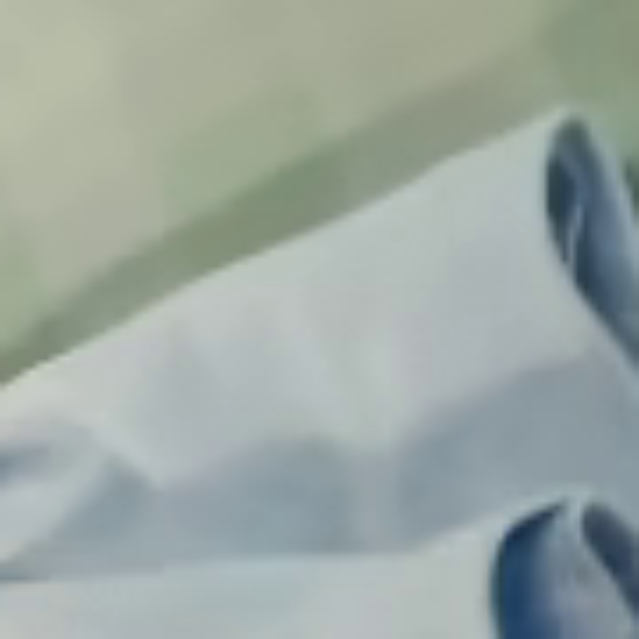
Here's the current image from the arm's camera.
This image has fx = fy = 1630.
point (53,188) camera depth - 27 centimetres
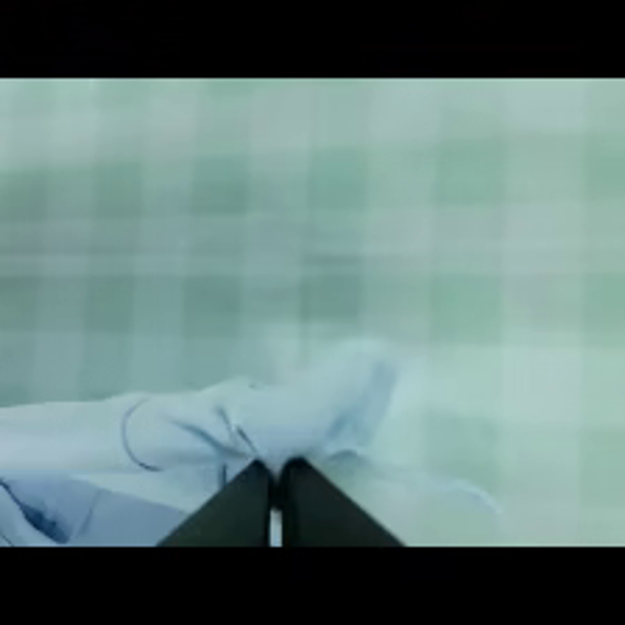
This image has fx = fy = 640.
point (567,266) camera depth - 36 centimetres
